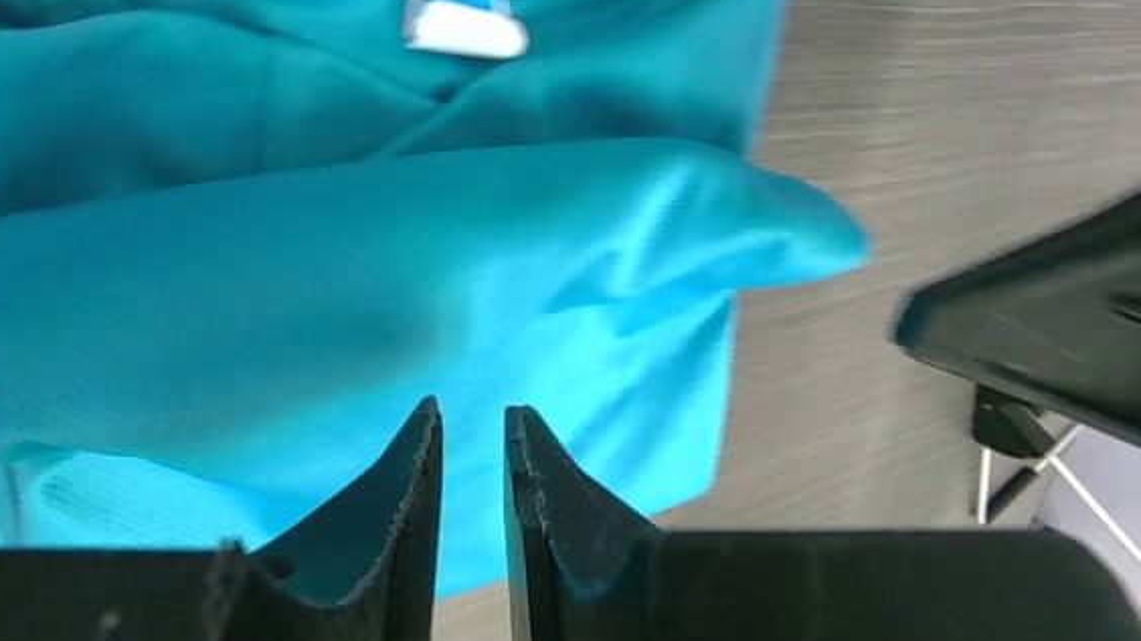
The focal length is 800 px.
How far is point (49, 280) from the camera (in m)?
0.134
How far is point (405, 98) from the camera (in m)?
0.188
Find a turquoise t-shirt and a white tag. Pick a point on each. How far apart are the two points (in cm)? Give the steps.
Turquoise t-shirt: at (217, 223), depth ≈ 15.0 cm
White tag: at (437, 25), depth ≈ 18.4 cm
Difference across the image ≈ 6.4 cm
Depth difference = 18.4 - 15.0 = 3.4 cm
Total distance = √(difference across the image² + depth difference²) = √(6.4² + 3.4²) = 7.2 cm
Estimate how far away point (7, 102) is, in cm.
14.2
